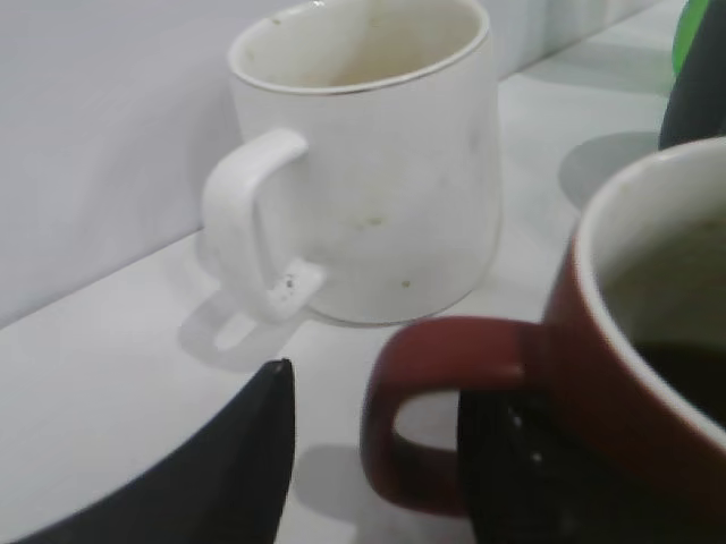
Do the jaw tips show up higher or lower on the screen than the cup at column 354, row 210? Lower.
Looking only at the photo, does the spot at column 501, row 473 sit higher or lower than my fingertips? Lower.
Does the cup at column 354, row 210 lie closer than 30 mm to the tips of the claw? No.
